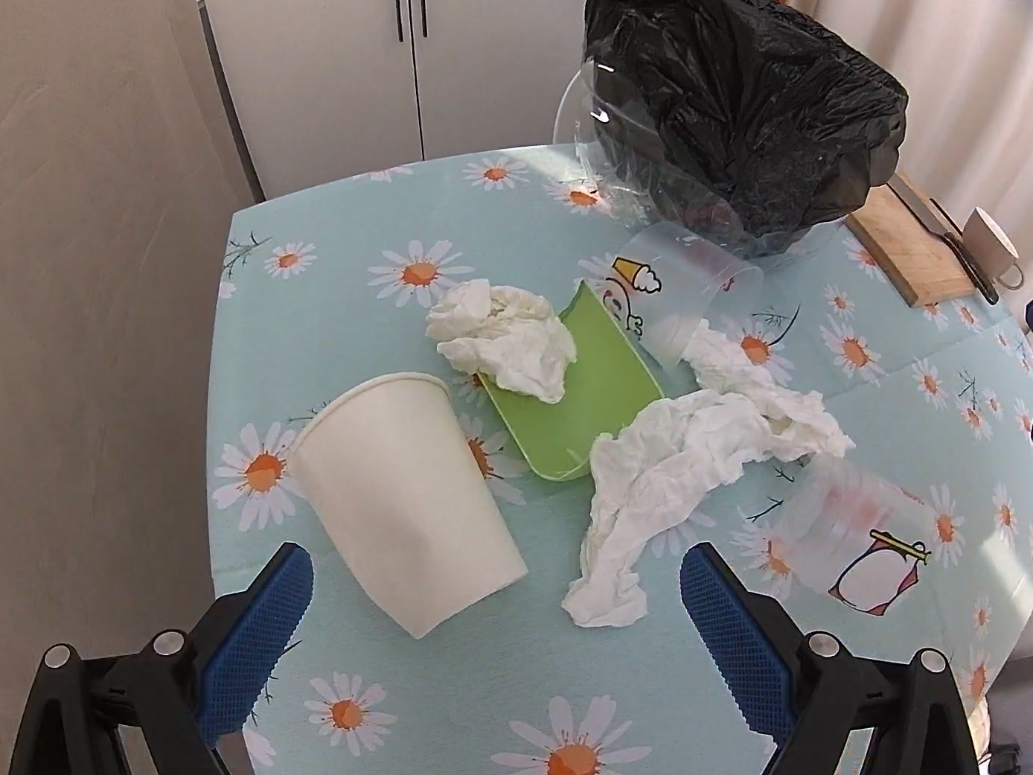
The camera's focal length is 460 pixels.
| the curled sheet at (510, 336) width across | 7.4 centimeters |
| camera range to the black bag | 17.4 centimeters |
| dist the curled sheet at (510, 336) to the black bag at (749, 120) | 17.5 centimeters |
